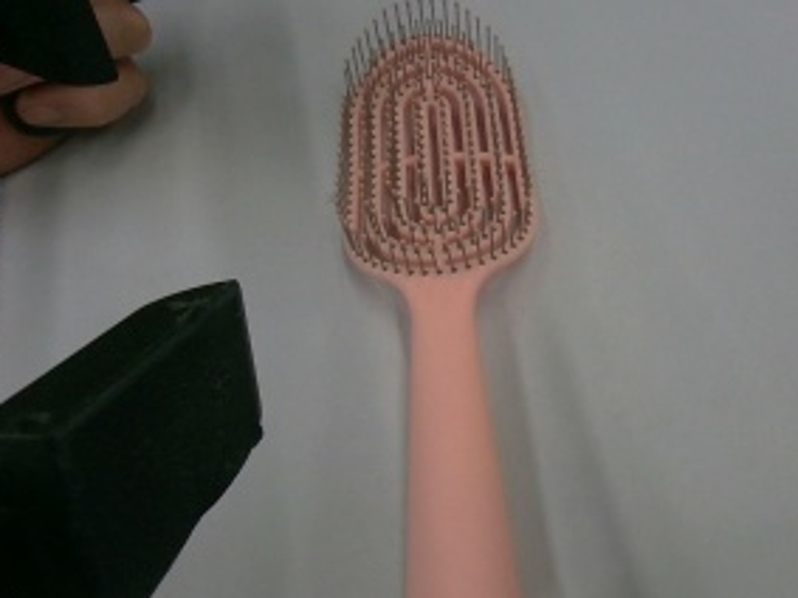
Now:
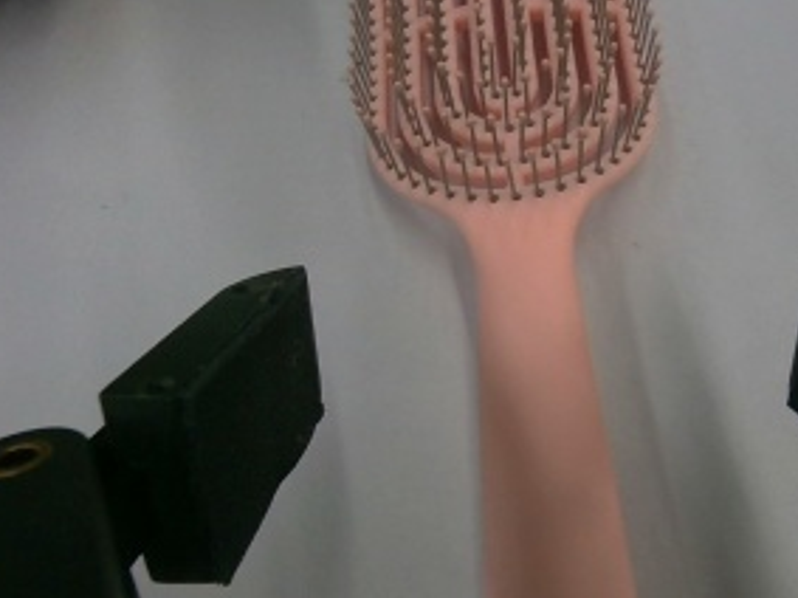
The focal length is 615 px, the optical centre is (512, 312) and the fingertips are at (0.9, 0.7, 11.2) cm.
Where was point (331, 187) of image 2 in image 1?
[316, 271]
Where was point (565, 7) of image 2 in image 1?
[477, 158]
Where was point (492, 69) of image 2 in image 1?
[427, 195]
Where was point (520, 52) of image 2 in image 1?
[446, 185]
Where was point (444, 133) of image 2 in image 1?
[394, 234]
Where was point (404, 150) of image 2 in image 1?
[368, 244]
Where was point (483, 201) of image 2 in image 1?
[417, 275]
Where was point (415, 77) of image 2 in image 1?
[378, 199]
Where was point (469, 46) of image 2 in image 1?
[414, 181]
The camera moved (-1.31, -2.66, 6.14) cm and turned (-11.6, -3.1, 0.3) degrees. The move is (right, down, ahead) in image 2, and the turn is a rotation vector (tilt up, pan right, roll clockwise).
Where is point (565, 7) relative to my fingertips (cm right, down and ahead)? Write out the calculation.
Same point in image 1: (477, 158)
Lens distortion: small
With the camera's turn undone = (477, 158) rotated by (11.6, 3.1, -0.3) degrees = (508, 17)
Disparity in x = 508 - 565 = -57 px
Pixels from centre = 508 - 512 = -4 px
Depth = (focal length * move right - pixels from centre * move ahead) / disparity = (615 * (-1.31) - (-4) * 6.14) / (-57) = (-805.65 - (-24.56)) / (-57) = -781.09 / (-57) = 13.7 cm
Right of the camera = (x - centre x) * depth / focal length = (565 - 512) * 13.7 / 615 = 1.2 cm
Down from the camera = (y - centre y) * depth / focal length = (7 - 312) * 13.7 / 615 = -6.8 cm
Offset = (right, down, depth) - fingertips = (1.2, -6.8, 13.7) - (0.9, 0.7, 11.2) = (0.3, -7.5, 2.5) cm
Is that point where the fingertips would close? no
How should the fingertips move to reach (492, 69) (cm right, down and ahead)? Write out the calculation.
Same point in image 1: (427, 195)
Lens distortion: small
With the camera's turn undone = (427, 195) rotated by (11.6, 3.1, -0.3) degrees = (456, 60)
Disparity in x = 456 - 492 = -36 px
Pixels from centre = 456 - 512 = -56 px
Depth = (focal length * move right - pixels from centre * move ahead) / disparity = (615 * (-1.31) - (-56) * 6.14) / (-36) = (-805.65 - (-343.84)) / (-36) = -461.81 / (-36) = 12.8 cm
Right of the camera = (x - centre x) * depth / focal length = (492 - 512) * 12.8 / 615 = -0.4 cm
Down from the camera = (y - centre y) * depth / focal length = (69 - 312) * 12.8 / 615 = -5.1 cm
Offset = (right, down, depth) - fingertips = (-0.4, -5.1, 12.8) - (0.9, 0.7, 11.2) = (-1.3, -5.8, 1.6) cm
Is that point where the fingertips would close? no
